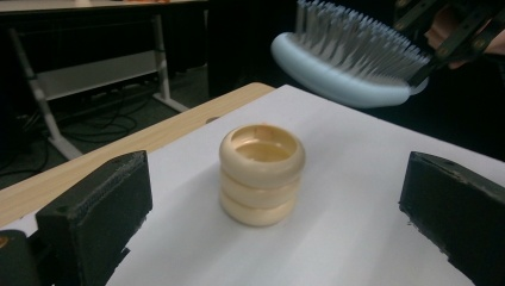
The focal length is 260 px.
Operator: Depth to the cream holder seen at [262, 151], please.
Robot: Close to 34.8 centimetres.
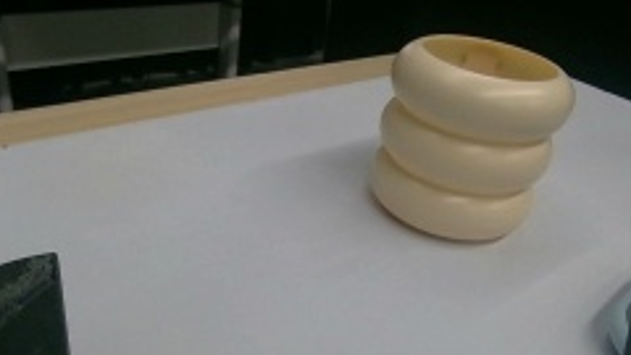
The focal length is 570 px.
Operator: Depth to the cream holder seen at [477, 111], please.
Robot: Close to 29.3 centimetres.
